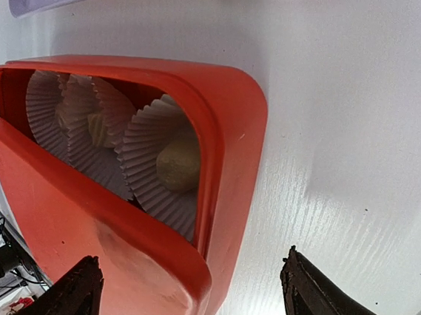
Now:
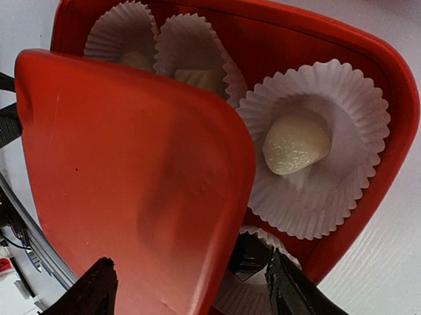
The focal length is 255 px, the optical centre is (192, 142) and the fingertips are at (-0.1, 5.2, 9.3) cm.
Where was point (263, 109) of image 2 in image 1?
[147, 132]
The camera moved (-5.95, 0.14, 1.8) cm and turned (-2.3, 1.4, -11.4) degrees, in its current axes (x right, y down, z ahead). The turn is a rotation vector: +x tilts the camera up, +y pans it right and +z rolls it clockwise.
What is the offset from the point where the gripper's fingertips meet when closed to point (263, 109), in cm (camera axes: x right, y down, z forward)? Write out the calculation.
Same point in image 1: (147, 132)
Lens distortion: small
Corrected for the turn = (147, 132) rotated by (2.3, -1.4, 11.4) degrees = (144, 112)
Shift in x = 144 - 263 = -119 px
Pixels from centre = 144 - 192 = -48 px
Depth = (focal length · move right - pixels from centre · move ahead) / shift = (255 · (-5.95) - (-48) · 1.8) / (-119) = (-1517.25 - (-86.4)) / (-119) = -1430.85 / (-119) = 12.0 cm
Right of the camera = (x - centre x) · depth / focal length = (263 - 192) · 12.0 / 255 = 3.3 cm
Down from the camera = (y - centre y) · depth / focal length = (109 - 142) · 12.0 / 255 = -1.6 cm
Offset = (right, down, depth) - fingertips = (3.3, -1.6, 12.0) - (-0.1, 5.2, 9.3) = (3.4, -6.8, 2.7) cm
Would closing now pinch that exact spot? no
